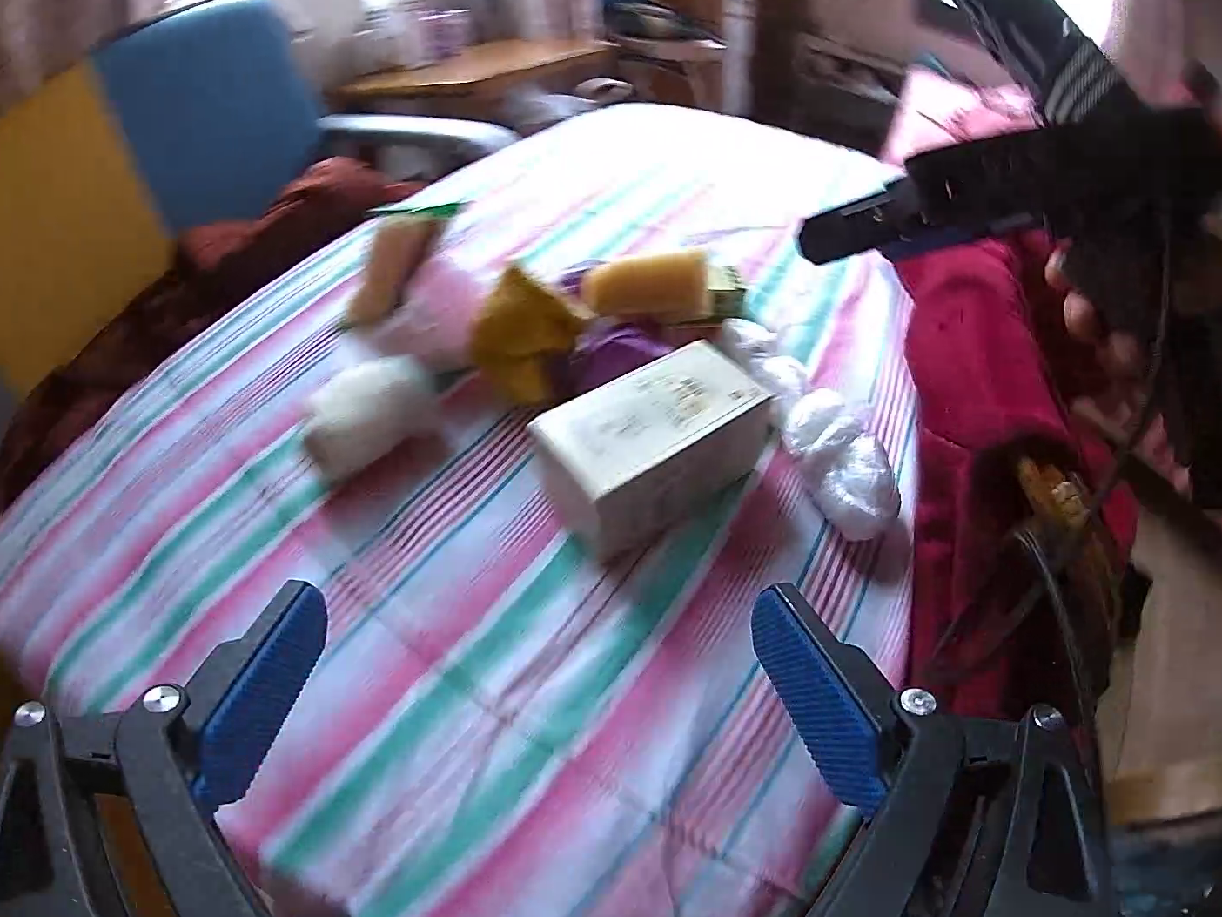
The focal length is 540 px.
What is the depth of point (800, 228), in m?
0.17
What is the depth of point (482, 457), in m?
0.28
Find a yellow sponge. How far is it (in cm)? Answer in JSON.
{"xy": [668, 286], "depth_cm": 26.7}
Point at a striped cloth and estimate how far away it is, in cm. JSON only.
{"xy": [528, 747], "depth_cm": 18.0}
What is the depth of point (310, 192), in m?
0.50
